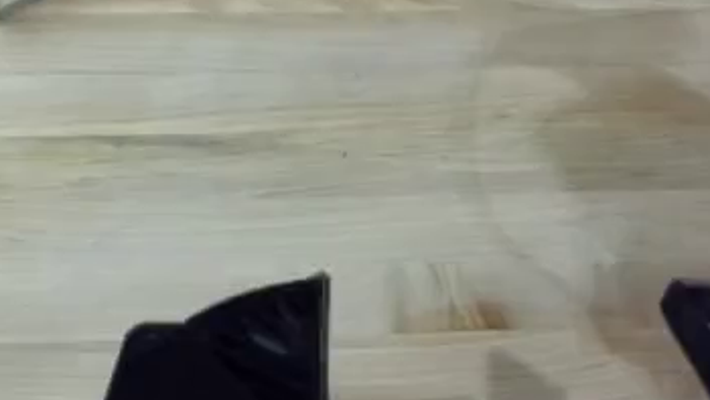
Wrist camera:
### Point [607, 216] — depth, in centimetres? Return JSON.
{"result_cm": 49.4}

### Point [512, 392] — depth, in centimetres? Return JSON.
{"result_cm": 45.2}

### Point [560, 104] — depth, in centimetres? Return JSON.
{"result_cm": 52.1}

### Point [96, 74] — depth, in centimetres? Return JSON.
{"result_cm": 51.3}

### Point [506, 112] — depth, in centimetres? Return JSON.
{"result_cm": 51.7}

